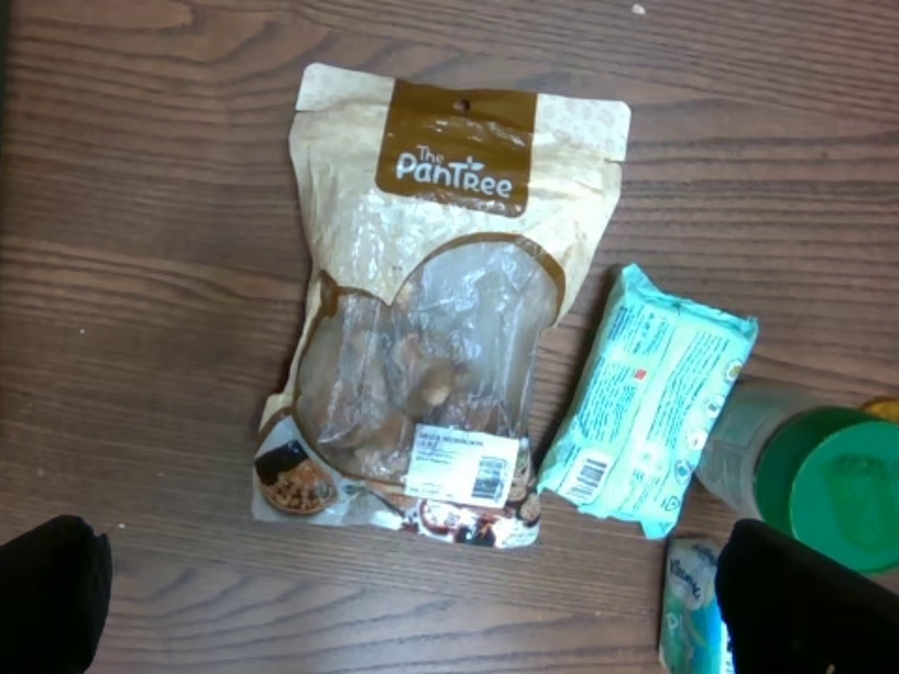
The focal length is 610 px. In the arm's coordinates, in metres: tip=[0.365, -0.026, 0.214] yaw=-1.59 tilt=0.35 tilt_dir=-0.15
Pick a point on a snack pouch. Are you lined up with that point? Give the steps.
Snack pouch: at (459, 180)
Going straight down, the gripper lands at: (371, 369)
Gap right in the picture: about 0.038 m
Gap up in the picture: about 0.086 m
Picture right, in the arm's axes = (cos(yaw), sin(yaw)) = (cos(-1.59), sin(-1.59)) = (-0.019, -1.000)
Picture up, in the arm's axes = (-sin(yaw), cos(yaw)) = (1.000, -0.019)
Move = gap right * picture right + gap up * picture up = 0.038 * (-0.019, -1.000) + 0.086 * (1.000, -0.019) = (0.085, -0.040) m
Goal = tip + move = (0.365, -0.026) + (0.085, -0.040) = (0.450, -0.066) m
Length of the move = sqrt(0.085^2 + (-0.040)^2) = 0.094 m
Lined up (within 0.02 m)? 0.094 >= 0.02, so no
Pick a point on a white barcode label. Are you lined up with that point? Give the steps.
White barcode label: at (463, 461)
Going straight down, the gripper lands at: (371, 369)
Gap right in the picture: about 0.043 m
Gap up in the picture: about -0.043 m
Picture right, in the arm's axes = (cos(yaw), sin(yaw)) = (cos(-1.59), sin(-1.59)) = (-0.019, -1.000)
Picture up, in the arm's axes = (-sin(yaw), cos(yaw)) = (1.000, -0.019)
Move = gap right * picture right + gap up * picture up = 0.043 * (-0.019, -1.000) + (-0.043) * (1.000, -0.019) = (-0.044, -0.042) m
Goal = tip + move = (0.365, -0.026) + (-0.044, -0.042) = (0.321, -0.068) m
Length of the move = sqrt((-0.044)^2 + (-0.042)^2) = 0.061 m
Lined up (within 0.02 m)? 0.061 >= 0.02, so no
